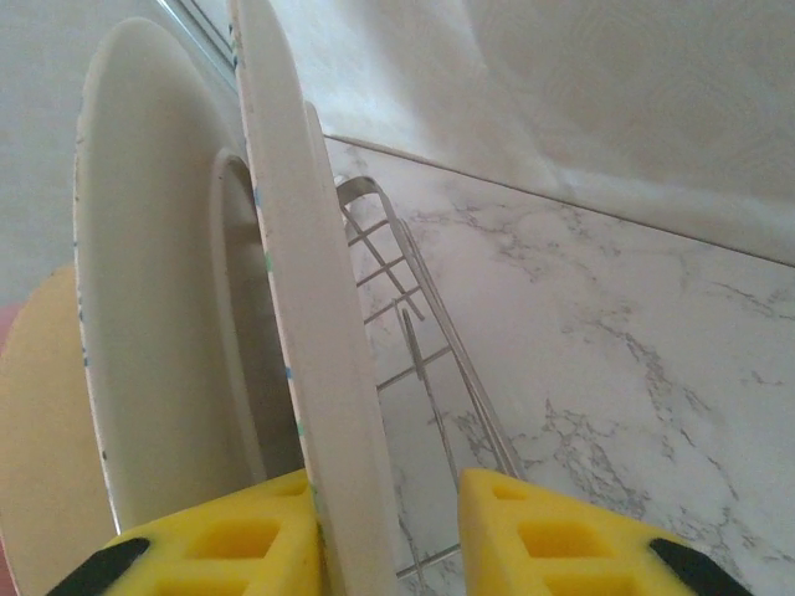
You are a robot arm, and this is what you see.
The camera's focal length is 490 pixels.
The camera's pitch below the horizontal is 40°.
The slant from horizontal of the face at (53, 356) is 47°.
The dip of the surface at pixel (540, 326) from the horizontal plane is 0°.
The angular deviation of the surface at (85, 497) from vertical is 35°.
